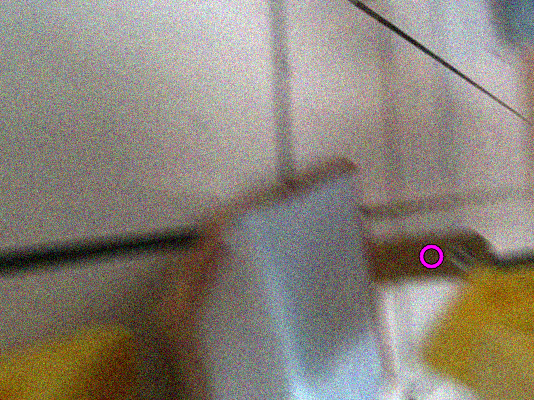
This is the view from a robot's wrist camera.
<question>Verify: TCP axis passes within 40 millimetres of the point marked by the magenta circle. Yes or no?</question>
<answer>no</answer>
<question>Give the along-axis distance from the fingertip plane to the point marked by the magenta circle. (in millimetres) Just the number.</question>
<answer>102</answer>
